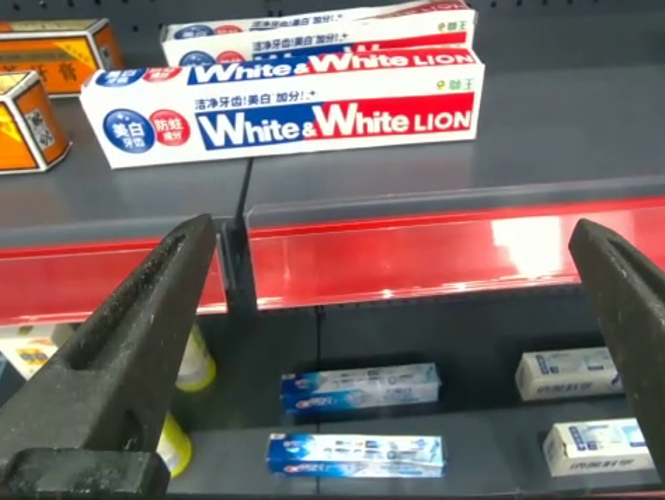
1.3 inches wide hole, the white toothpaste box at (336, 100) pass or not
nope
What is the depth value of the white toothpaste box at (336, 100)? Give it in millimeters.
246
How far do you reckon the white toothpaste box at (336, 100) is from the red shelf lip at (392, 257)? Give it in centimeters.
9.1
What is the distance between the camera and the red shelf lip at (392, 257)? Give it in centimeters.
22.6
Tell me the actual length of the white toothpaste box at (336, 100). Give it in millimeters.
209
